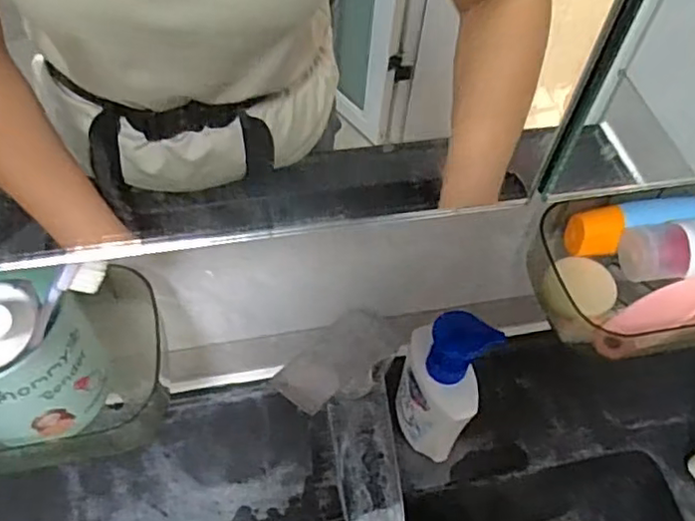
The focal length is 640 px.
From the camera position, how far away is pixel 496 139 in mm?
532

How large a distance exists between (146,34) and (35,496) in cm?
36.8

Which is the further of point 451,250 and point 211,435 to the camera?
point 211,435

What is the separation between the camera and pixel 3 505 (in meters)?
0.509

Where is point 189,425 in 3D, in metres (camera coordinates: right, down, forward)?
(-0.133, 0.140, 0.544)

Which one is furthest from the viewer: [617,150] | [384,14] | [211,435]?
[384,14]

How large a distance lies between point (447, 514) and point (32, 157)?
1.581 ft

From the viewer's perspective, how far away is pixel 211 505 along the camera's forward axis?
1.680 feet

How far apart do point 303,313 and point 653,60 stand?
1.595ft

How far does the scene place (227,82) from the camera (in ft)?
1.792

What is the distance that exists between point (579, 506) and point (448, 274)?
288 millimetres

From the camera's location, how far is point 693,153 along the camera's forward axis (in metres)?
0.653

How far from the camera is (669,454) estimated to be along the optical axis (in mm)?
557

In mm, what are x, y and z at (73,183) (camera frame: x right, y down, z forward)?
(-237, -66, 553)

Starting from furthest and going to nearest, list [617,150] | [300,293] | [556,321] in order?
[617,150] → [300,293] → [556,321]

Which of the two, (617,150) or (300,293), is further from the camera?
(617,150)

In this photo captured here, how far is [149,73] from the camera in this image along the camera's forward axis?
19.97 inches

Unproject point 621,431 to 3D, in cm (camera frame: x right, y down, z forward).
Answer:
(24.2, 15.1, 56.8)

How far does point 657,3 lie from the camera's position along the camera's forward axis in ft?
2.197

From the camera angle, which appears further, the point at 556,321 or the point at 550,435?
the point at 550,435

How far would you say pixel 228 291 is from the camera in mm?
462

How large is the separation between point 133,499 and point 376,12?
1.424 meters

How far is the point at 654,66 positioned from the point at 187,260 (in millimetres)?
555
